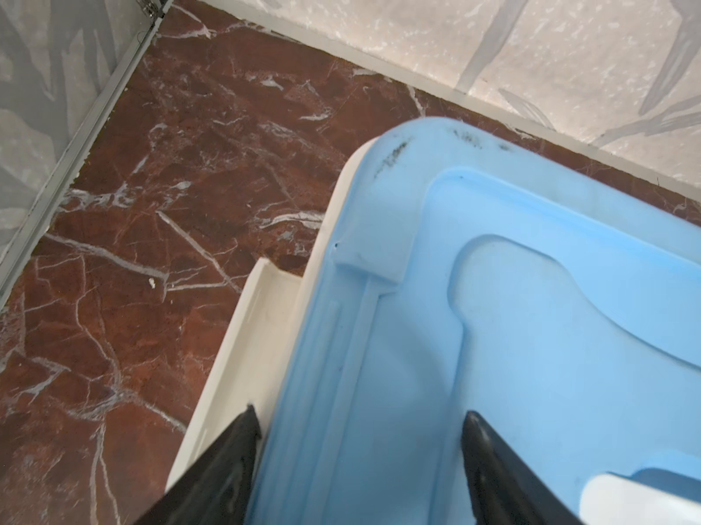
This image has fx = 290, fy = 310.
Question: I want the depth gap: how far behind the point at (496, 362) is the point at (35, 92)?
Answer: Roughly 0.177 m farther from the camera.

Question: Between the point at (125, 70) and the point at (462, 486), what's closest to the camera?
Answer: It looks like the point at (462, 486) is nearer.

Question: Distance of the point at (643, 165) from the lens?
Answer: Maybe 0.407 m.

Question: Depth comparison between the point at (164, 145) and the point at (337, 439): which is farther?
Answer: The point at (164, 145) is deeper.

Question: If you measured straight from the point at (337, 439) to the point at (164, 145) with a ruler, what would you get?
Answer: It's about 0.318 m.

